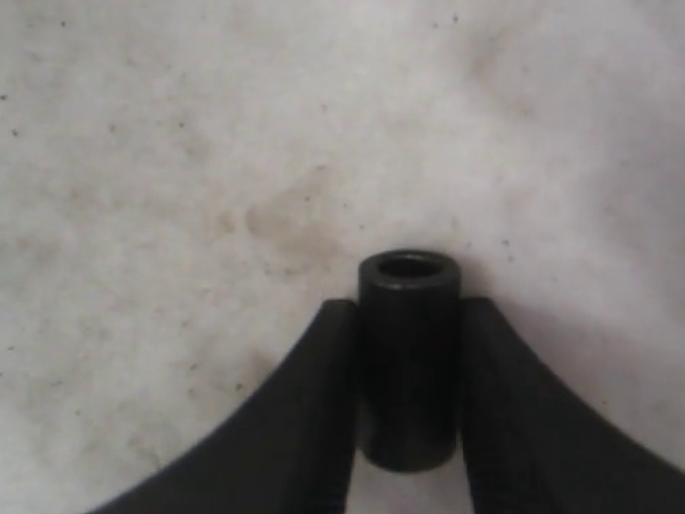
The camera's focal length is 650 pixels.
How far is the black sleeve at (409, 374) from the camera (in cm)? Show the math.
Physical size ≈ 3.6 cm
Endpoints: (409, 250), (409, 471)
Size in the image = 471 - 250 = 221 px
Distance = focal length · physical size / size in the image = 650 · 3.6 / 221 = 10.6 cm
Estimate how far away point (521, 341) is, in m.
0.098
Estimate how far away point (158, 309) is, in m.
0.135
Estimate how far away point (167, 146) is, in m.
0.129
